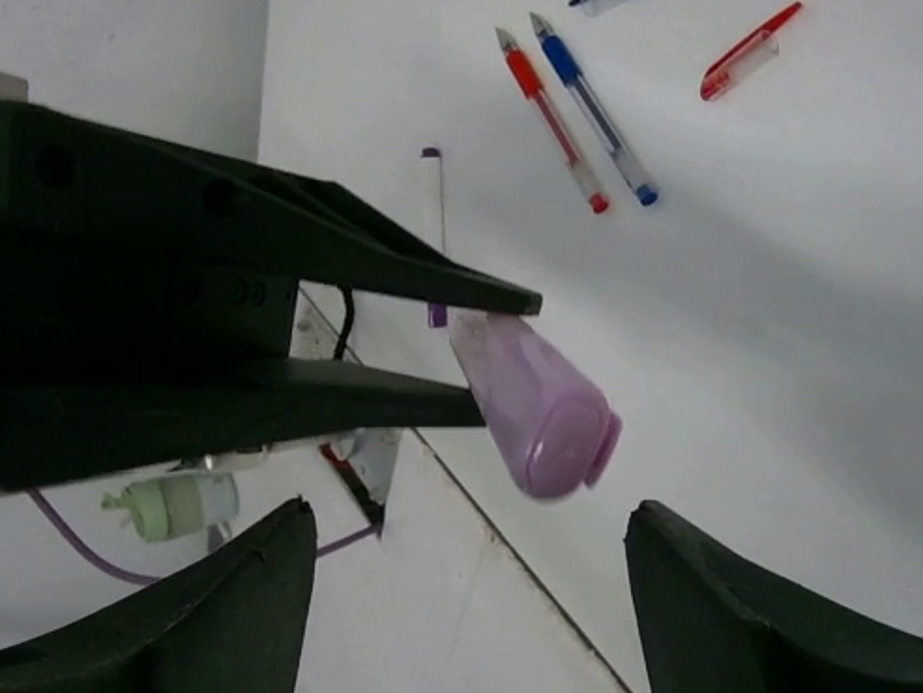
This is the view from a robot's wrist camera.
Which is nearer to bumping into the bottom border of the picture: the blue pen at 556,51 or the pink-capped bottle at 553,424?
the pink-capped bottle
A rangefinder aimed at the red pen at 515,58 accidentally measured the pink-capped bottle at 553,424 instead. Is the resulting reading for the red pen at 515,58 too high or too low?
too low
